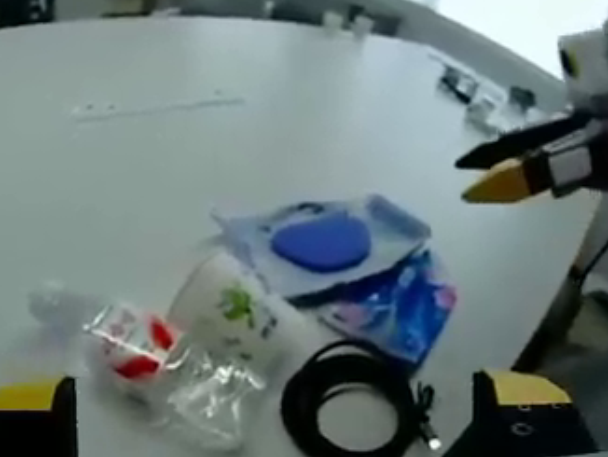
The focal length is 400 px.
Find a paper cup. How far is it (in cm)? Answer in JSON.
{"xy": [224, 306], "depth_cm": 26.3}
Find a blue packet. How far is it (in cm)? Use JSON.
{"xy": [398, 310], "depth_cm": 32.5}
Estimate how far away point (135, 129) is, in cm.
52.3
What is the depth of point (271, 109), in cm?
66.9
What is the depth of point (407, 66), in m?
1.247
